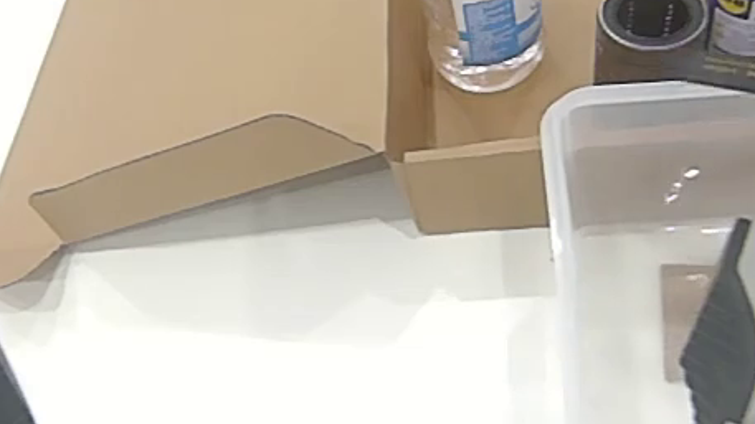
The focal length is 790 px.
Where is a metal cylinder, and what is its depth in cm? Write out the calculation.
Pixel: (648, 35)
Edges: (597, 30), (706, 30)
Apparent size = 706 - 597 = 109 px
Real size ~ 4.9 cm
Distance from the camera = focal length * real size / apparent size = 790 * 4.9 / 109 = 35.5 cm
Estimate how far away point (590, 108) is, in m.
0.318
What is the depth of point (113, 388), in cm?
40.6
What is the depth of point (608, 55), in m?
0.378
